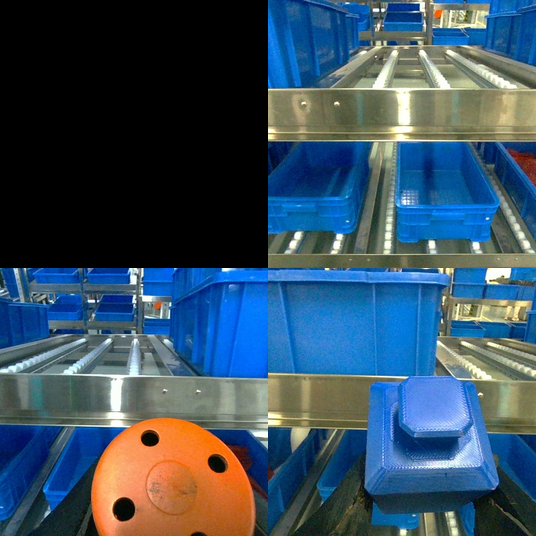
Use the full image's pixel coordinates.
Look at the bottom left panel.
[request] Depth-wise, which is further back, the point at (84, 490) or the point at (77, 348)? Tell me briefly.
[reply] The point at (77, 348).
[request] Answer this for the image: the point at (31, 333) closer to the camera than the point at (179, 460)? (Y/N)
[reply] N
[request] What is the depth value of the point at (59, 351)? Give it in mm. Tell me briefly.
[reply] It's roughly 849 millimeters from the lens.
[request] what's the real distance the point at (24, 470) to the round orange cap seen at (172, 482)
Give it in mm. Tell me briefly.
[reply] It comes to 920 millimeters.
